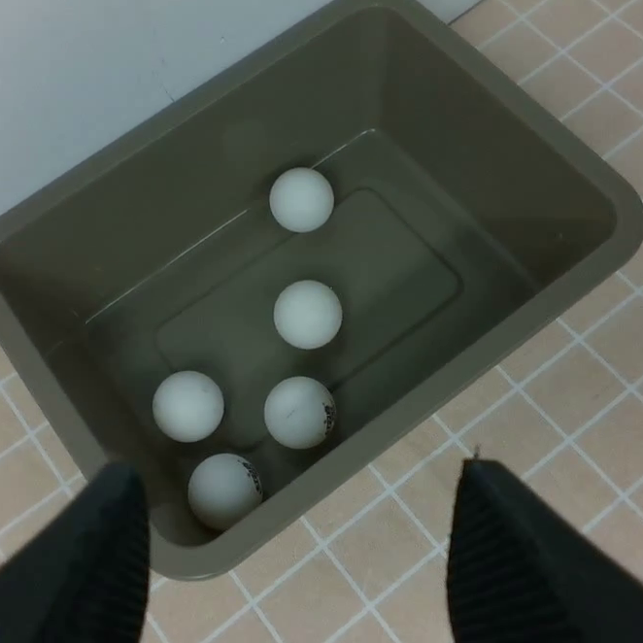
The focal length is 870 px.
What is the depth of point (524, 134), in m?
0.476
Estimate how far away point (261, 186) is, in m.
0.569
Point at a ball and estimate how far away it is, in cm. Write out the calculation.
Position in the image: (186, 396)
Endpoints: (162, 431), (213, 380)
Size in the image = sqrt((213 - 162)**2 + (431 - 380)**2) = 72 px
Real size ~ 3.9 cm
Distance = focal length * real size / size in the image = 870 * 3.9 / 72 = 47.1 cm
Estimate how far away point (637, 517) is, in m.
0.465
